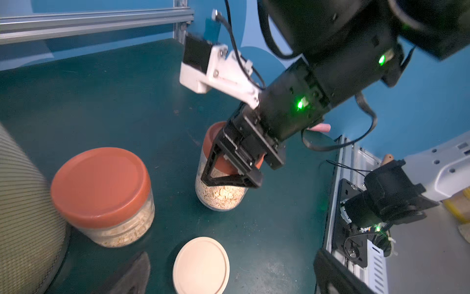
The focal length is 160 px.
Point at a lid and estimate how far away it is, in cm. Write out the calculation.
Pixel: (100, 187)
Edge pixels: (83, 152), (118, 223)
Size in the image = √((118 − 83)² + (223 − 152)²) = 79 px
Actual size ≈ 8.0 cm
Depth = focal length × actual size / size in the image = 160 × 8.0 / 79 = 16.2 cm
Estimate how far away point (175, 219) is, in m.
0.264
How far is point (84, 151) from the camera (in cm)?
28.1
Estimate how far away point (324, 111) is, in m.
0.144
